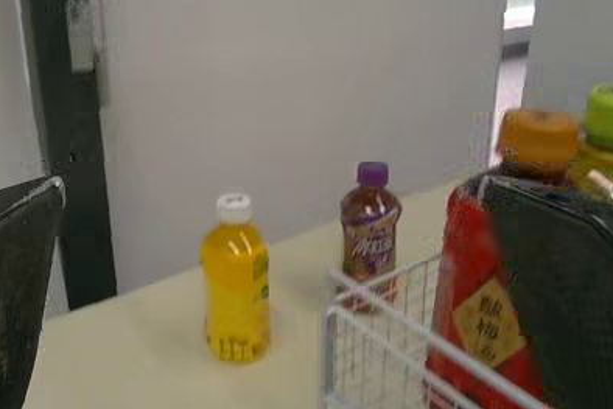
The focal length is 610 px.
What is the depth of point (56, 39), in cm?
68.4
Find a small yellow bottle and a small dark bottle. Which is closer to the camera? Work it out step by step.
Small yellow bottle: pixel (235, 300), depth ~ 52.3 cm
Small dark bottle: pixel (371, 235), depth ~ 58.0 cm
Comparison: 52.3 < 58.0
Closer: small yellow bottle
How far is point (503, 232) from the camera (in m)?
0.098
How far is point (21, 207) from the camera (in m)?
0.083
